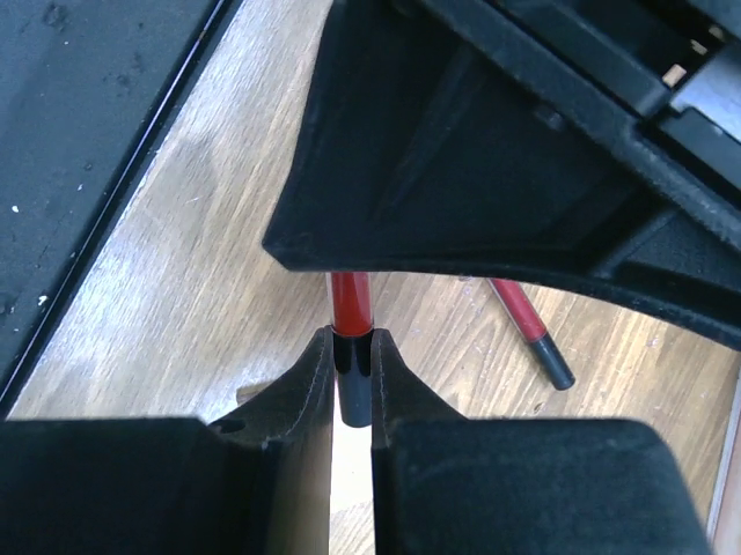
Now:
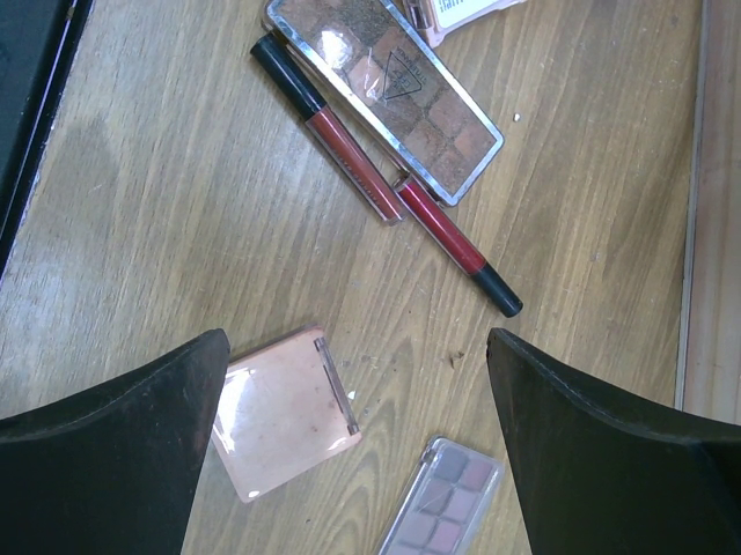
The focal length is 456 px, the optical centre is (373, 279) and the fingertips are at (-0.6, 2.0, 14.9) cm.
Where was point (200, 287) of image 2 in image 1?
[269, 310]
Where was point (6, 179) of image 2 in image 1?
[113, 178]
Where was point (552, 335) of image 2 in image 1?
[597, 415]
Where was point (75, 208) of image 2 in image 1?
[170, 216]
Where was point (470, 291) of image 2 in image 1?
[524, 356]
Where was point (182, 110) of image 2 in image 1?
[286, 139]
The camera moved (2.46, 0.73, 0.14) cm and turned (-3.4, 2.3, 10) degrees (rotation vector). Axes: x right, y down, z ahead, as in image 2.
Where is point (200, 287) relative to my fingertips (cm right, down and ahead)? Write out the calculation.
In image 1: (269, 310)
Lens distortion: small
Without the rotation = (269, 310) rotated by (3.4, -2.3, -10) degrees = (255, 302)
Parallax in x = 255 - 200 = 55 px
Pixels from centre = 255 - 373 = -118 px
Depth = (focal length × move right - pixels from centre × move ahead) / parallax = (456 × 2.46 - (-118) × 0.14) / 55 = (1121.76 - (-16.52)) / 55 = 1138.28 / 55 = 20.7 cm
Right of the camera = (x - centre x) × depth / focal length = (200 - 373) × 20.7 / 456 = -7.9 cm
Down from the camera = (y - centre y) × depth / focal length = (287 - 279) × 20.7 / 456 = 0.4 cm
From the fingertips = (right, down, depth) - fingertips = (-7.9, 0.4, 20.7) - (-0.6, 2.0, 14.9) = (-7.3, -1.6, 5.8) cm
Is that point where the fingertips would close? no
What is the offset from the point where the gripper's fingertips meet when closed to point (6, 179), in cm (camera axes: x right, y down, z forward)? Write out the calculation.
In image 1: (113, 178)
Lens distortion: small
Without the rotation = (113, 178) rotated by (3.4, -2.3, -10) degrees = (68, 197)
Parallax in x = 68 - 6 = 62 px
Pixels from centre = 68 - 373 = -305 px
Depth = (focal length × move right - pixels from centre × move ahead) / parallax = (456 × 2.46 - (-305) × 0.14) / 62 = (1121.76 - (-42.7)) / 62 = 1164.46 / 62 = 18.8 cm
Right of the camera ≈ -15.4 cm
Down from the camera ≈ -4.2 cm
From the fingertips = (right, down, depth) - fingertips = (-15.4, -4.2, 18.8) - (-0.6, 2.0, 14.9) = (-14.8, -6.2, 3.9) cm
Is that point where the fingertips would close? no
